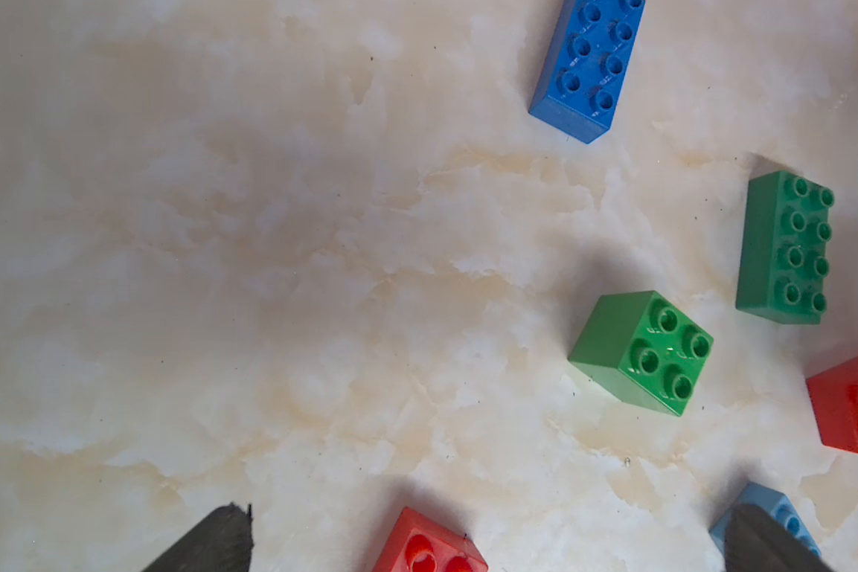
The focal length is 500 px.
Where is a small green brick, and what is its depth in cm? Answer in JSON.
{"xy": [641, 349], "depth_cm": 17.5}
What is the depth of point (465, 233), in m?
0.203
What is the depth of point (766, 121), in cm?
26.1
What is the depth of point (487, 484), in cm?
19.4
